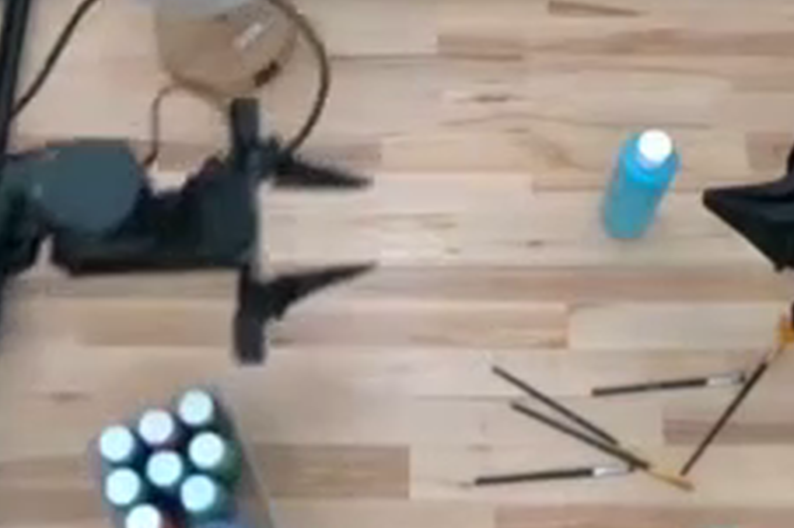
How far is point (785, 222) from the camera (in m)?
0.841
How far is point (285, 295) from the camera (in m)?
0.742
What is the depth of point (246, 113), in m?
0.768
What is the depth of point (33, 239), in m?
0.708
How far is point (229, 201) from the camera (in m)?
0.700
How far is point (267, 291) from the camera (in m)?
0.746
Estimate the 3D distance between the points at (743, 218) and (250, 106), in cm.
39.0
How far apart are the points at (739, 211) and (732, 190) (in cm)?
1.9
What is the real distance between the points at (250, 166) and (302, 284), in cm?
9.3
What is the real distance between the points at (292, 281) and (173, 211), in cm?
9.2
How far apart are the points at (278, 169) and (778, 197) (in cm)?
39.2
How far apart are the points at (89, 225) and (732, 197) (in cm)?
48.6
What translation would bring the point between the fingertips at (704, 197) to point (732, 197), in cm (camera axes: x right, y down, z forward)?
1.9, -0.1, -0.9
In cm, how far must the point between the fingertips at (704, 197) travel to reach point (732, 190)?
2.2
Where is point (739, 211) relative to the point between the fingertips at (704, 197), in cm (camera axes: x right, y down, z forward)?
2.3, 1.0, -1.4
